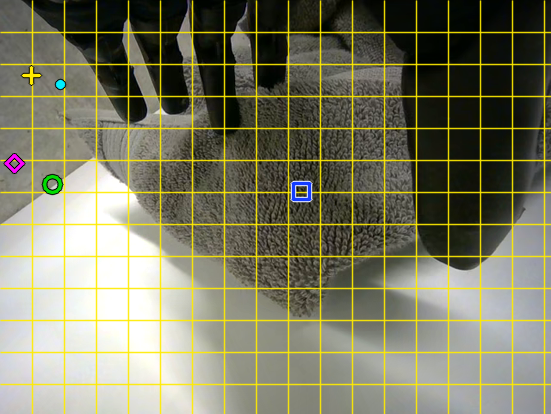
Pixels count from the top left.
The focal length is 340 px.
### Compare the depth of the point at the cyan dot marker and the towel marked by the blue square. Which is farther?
The point at the cyan dot marker is farther.

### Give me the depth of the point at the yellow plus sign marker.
526mm, roughly.

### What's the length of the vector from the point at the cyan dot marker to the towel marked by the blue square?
I'd say 583mm.

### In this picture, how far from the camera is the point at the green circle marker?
Estimated at 567mm.

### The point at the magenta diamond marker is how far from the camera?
Somewhere near 530mm.

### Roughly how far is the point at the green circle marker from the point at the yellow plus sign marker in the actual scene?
roughly 174mm

